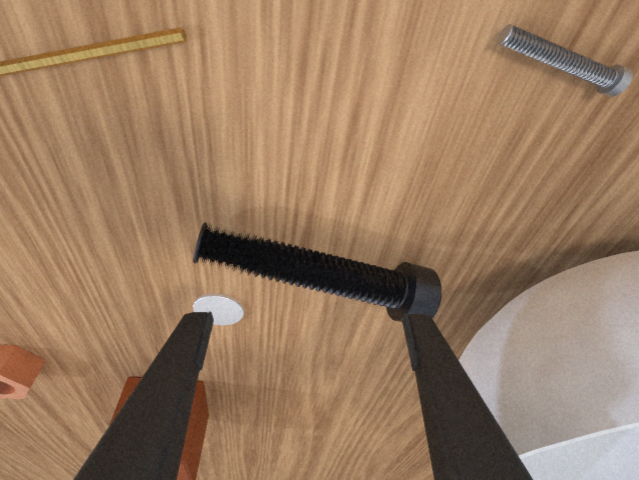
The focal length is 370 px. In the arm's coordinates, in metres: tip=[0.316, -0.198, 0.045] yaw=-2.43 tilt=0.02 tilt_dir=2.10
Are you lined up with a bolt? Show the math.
Bolt: at (325, 272)
Spot straight below the gripper: (310, 233)
Error right in the picture ≈ 0.006 m
Error up in the picture ≈ -0.004 m
Picture right, in the arm's axes = (cos(yaw), sin(yaw)) = (cos(-2.43), sin(-2.43)) = (-0.757, -0.653)
Picture up, in the arm's axes = (-sin(yaw), cos(yaw)) = (0.653, -0.757)
Move = error right * picture right + error up * picture up = 0.006 * (-0.757, -0.653) + (-0.004) * (0.653, -0.757) = (-0.007, -0.001) m
Goal = tip + move = (0.316, -0.198) + (-0.007, -0.001) = (0.309, -0.199) m
Length of the move = sqrt((-0.007)^2 + (-0.001)^2) = 0.007 m
Lined up (within 0.02 m)? 0.007 < 0.02, so yes
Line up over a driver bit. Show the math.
Driver bit: at (93, 51)
Spot straight below the gripper: (310, 233)
Error right in the picture ≈ -0.057 m
Error up in the picture ≈ 0.067 m
Picture right, in the arm's axes = (cos(yaw), sin(yaw)) = (cos(-2.43), sin(-2.43)) = (-0.757, -0.653)
Picture up, in the arm's axes = (-sin(yaw), cos(yaw)) = (0.653, -0.757)
Move = error right * picture right + error up * picture up = -0.057 * (-0.757, -0.653) + 0.067 * (0.653, -0.757) = (0.087, -0.013) m
Goal = tip + move = (0.316, -0.198) + (0.087, -0.013) = (0.403, -0.211) m
Length of the move = sqrt(0.087^2 + (-0.013)^2) = 0.088 m
Lined up before moving (within 0.02 m)? 0.088 >= 0.02, so no
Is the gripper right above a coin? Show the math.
Coin: at (220, 308)
Spot straight below the gripper: (310, 233)
Error right in the picture ≈ -0.043 m
Error up in the picture ≈ -0.049 m
Picture right, in the arm's axes = (cos(yaw), sin(yaw)) = (cos(-2.43), sin(-2.43)) = (-0.757, -0.653)
Picture up, in the arm's axes = (-sin(yaw), cos(yaw)) = (0.653, -0.757)
Move = error right * picture right + error up * picture up = -0.043 * (-0.757, -0.653) + (-0.049) * (0.653, -0.757) = (0.001, 0.065) m
Goal = tip + move = (0.316, -0.198) + (0.001, 0.065) = (0.317, -0.133) m
Length of the move = sqrt(0.001^2 + 0.065^2) = 0.065 m
Lined up (within 0.02 m)? 0.065 >= 0.02, so no
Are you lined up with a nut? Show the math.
Nut: at (17, 371)
Spot straight below the gripper: (310, 233)
Error right in the picture ≈ -0.160 m
Error up in the picture ≈ -0.096 m
Picture right, in the arm's axes = (cos(yaw), sin(yaw)) = (cos(-2.43), sin(-2.43)) = (-0.757, -0.653)
Picture up, in the arm's axes = (-sin(yaw), cos(yaw)) = (0.653, -0.757)
Move = error right * picture right + error up * picture up = -0.160 * (-0.757, -0.653) + (-0.096) * (0.653, -0.757) = (0.058, 0.177) m
Goal = tip + move = (0.316, -0.198) + (0.058, 0.177) = (0.374, -0.021) m
Length of the move = sqrt(0.058^2 + 0.177^2) = 0.186 m
Lined up (within 0.02 m)? 0.186 >= 0.02, so no
